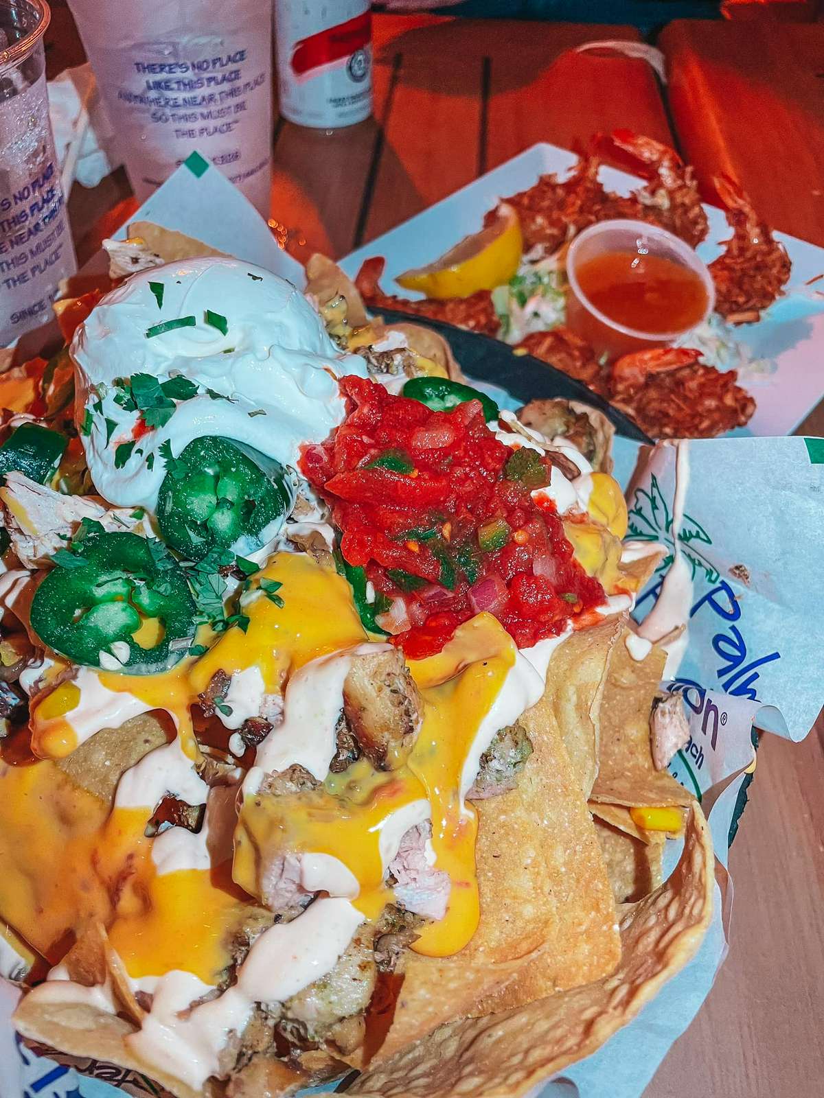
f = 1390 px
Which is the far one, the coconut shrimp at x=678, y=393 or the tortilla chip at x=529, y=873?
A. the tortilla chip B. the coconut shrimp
B

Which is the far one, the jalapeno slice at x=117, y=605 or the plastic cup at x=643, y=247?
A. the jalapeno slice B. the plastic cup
B

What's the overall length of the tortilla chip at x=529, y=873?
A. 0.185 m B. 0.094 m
B

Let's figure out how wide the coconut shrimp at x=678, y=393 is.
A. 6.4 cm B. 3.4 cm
B

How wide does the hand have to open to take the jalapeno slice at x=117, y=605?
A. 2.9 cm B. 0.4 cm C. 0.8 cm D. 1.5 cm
A

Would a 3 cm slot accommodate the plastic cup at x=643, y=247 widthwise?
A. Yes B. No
B

